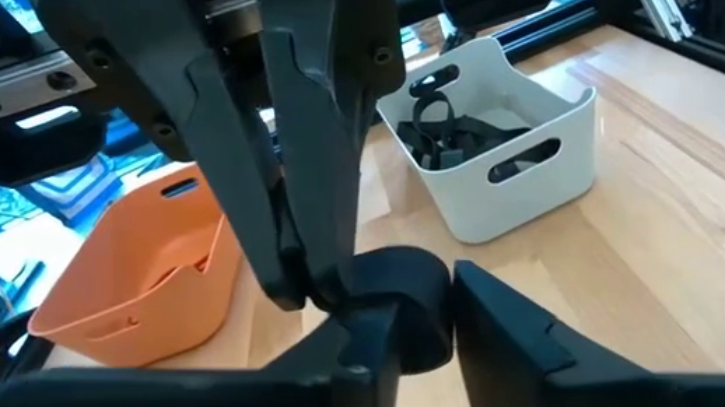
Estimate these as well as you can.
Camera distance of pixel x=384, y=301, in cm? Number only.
7.9
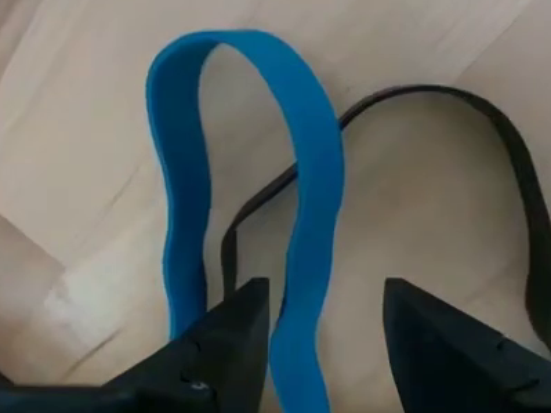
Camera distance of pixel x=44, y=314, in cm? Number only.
15.0
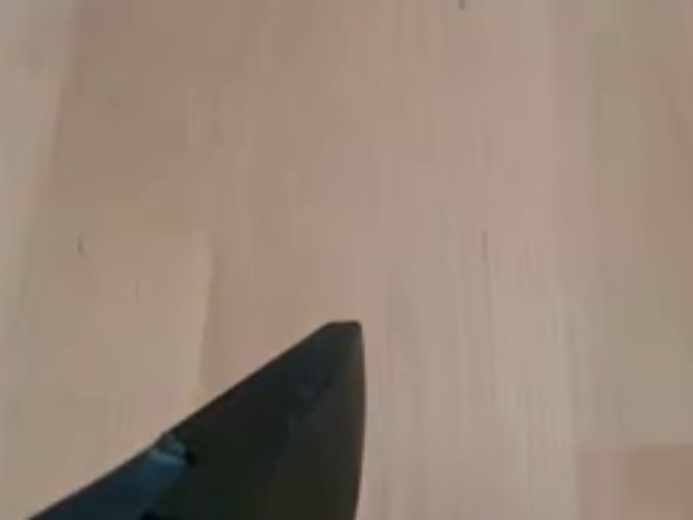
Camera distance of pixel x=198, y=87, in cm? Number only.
26.2
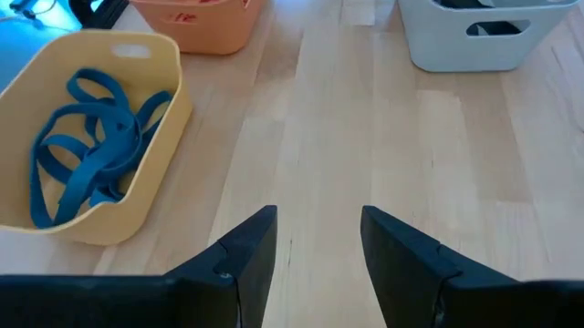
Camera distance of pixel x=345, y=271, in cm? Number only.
24.0
